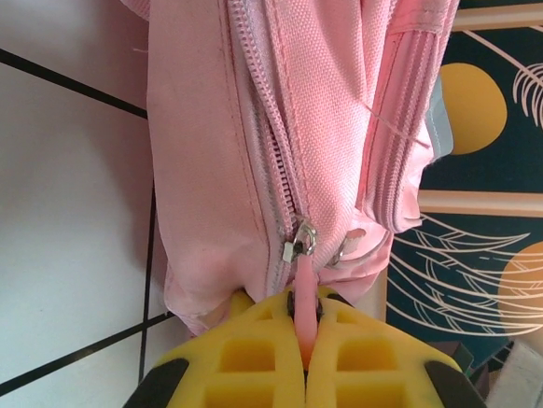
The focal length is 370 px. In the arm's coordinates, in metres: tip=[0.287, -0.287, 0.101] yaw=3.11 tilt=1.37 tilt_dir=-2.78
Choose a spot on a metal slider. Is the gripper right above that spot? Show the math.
Metal slider: at (298, 241)
Spot straight below the gripper: (15, 290)
Error right in the picture ≈ 0.008 m
Error up in the picture ≈ 0.018 m
Picture right, in the arm's axes = (cos(yaw), sin(yaw)) = (cos(3.11), sin(3.11)) = (-1.000, 0.032)
Picture up, in the arm's axes = (-sin(yaw), cos(yaw)) = (-0.032, -1.000)
Move = error right · picture right + error up · picture up = 0.008 · (-1.000, 0.032) + 0.018 · (-0.032, -1.000) = (-0.009, -0.018) m
Target = tip + move = (0.287, -0.287) + (-0.009, -0.018) = (0.278, -0.305) m
Distance to move = √((-0.009)² + (-0.018)²) = 0.02012 m
Lined up (within 0.02 m)? 0.02012 ≥ 0.02, so no
